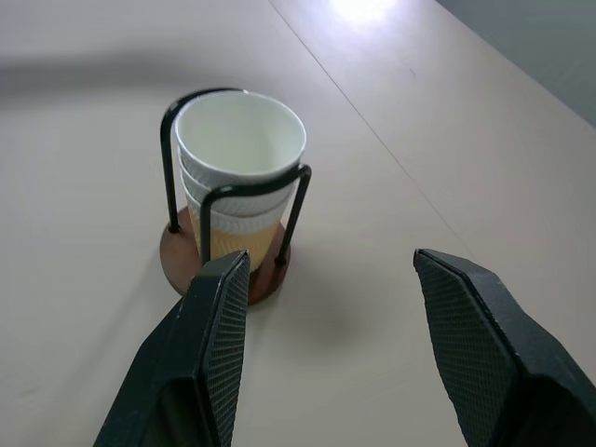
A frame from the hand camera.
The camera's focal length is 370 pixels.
**What distance separates the surface at (x=154, y=237) from the camera in m? Leave out the unit.**
0.305

**depth of the surface at (x=455, y=23)
(Unit: m) Leave out the unit.**
0.729

**i need the depth for the surface at (x=453, y=109)
(Unit: m) Leave out the unit.**
0.514

**What's the range from the camera to the surface at (x=244, y=109) in m? Leave out the unit.**
0.229

**What's the distance from my viewpoint to the surface at (x=238, y=277) in m? Leave out the unit.**
0.087

**What's the range from the camera to the surface at (x=489, y=306) in m? Leave out the unit.**
0.070

